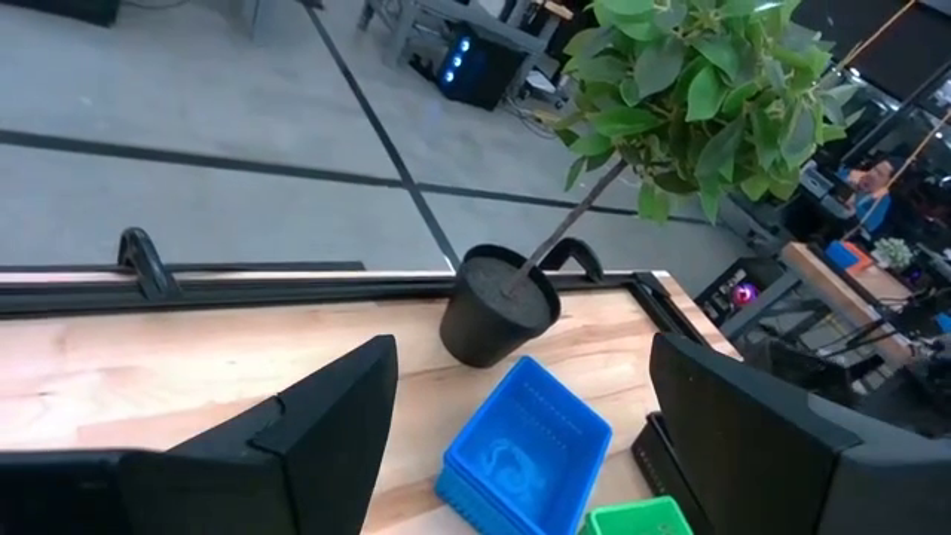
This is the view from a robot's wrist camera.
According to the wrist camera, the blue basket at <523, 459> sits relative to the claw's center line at 275mm down.
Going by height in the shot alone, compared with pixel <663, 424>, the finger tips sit higher.
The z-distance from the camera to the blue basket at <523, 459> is 466mm.
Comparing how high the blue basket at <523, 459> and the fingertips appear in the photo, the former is lower.
